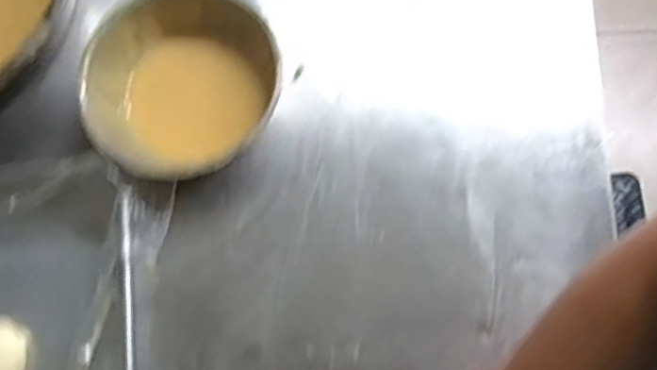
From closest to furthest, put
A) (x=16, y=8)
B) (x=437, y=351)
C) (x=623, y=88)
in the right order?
1. (x=437, y=351)
2. (x=16, y=8)
3. (x=623, y=88)

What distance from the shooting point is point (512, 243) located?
1.751ft

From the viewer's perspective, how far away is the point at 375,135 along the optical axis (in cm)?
56.4

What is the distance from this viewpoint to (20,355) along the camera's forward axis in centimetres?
54.4

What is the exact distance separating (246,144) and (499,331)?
0.256 meters

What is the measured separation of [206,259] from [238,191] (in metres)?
0.065

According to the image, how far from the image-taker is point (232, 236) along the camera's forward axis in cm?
55.5

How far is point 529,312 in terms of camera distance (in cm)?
51.7

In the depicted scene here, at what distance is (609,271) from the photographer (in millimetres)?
371

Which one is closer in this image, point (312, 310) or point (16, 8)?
point (312, 310)

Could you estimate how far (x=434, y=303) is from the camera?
53.1 centimetres

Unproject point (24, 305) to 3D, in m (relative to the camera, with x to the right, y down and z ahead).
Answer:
(-0.269, 0.106, 0.573)

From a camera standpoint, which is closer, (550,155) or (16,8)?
(550,155)

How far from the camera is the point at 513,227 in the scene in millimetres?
536

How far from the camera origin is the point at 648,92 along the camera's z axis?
1499 millimetres

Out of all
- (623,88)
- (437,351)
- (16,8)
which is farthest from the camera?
(623,88)

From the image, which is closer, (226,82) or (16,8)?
(226,82)

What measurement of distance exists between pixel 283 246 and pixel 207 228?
68 millimetres

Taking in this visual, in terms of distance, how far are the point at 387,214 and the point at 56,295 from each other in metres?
0.302

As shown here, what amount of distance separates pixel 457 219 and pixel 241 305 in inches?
7.78

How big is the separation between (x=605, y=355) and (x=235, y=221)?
314mm

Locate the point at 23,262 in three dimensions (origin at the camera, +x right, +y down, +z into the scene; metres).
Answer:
(-0.272, 0.069, 0.577)

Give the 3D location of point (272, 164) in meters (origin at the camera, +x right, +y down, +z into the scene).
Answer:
(-0.049, -0.018, 0.566)
